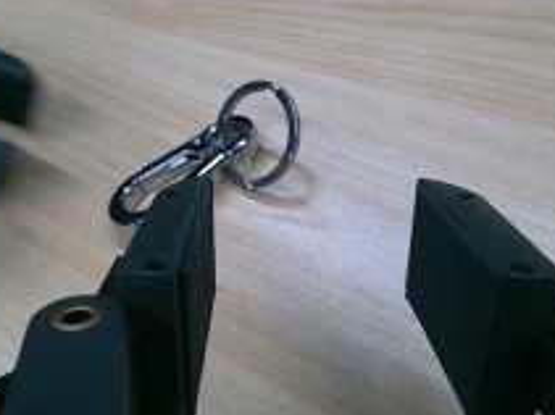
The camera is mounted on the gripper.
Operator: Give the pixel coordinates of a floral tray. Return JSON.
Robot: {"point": null}
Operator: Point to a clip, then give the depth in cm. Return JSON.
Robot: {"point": [203, 158], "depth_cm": 16.6}
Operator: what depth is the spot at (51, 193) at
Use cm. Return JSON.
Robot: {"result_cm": 17.7}
